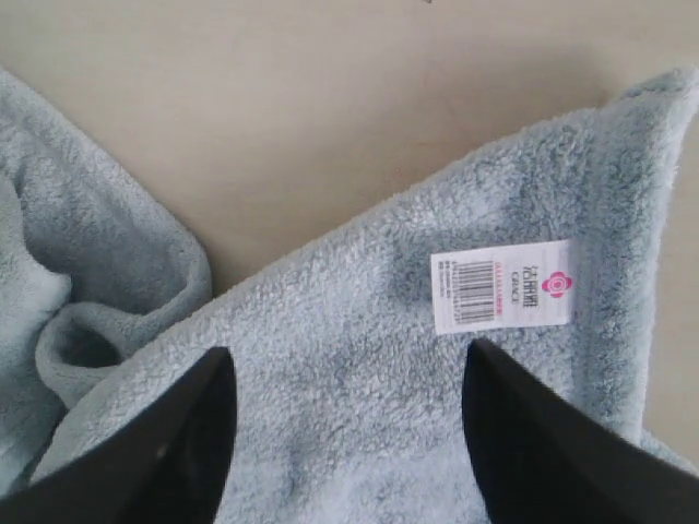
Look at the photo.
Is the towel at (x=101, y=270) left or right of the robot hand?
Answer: Left!
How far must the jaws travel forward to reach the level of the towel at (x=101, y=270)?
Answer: Roughly 13.7 cm.
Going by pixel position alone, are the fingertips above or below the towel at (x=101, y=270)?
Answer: Below.
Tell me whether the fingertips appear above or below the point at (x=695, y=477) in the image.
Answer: Above.
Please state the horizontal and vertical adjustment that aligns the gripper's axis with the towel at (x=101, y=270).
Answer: 11.8 cm to the left, 3.1 cm down.
